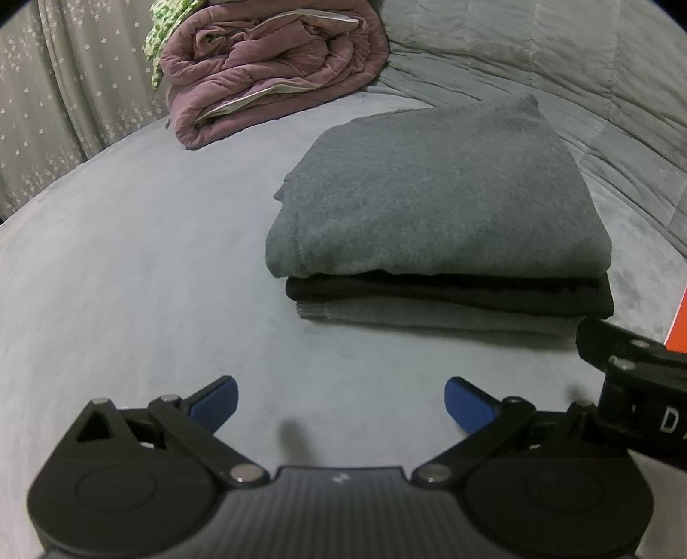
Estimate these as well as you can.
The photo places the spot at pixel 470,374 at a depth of 17.7 cm.
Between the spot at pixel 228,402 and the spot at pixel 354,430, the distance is 7.2 cm.
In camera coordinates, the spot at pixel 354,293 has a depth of 18.9 cm.
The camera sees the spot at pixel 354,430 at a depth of 16.6 cm.
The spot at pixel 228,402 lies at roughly 12.8 cm from the camera.
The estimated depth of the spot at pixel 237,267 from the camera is 26.7 cm.
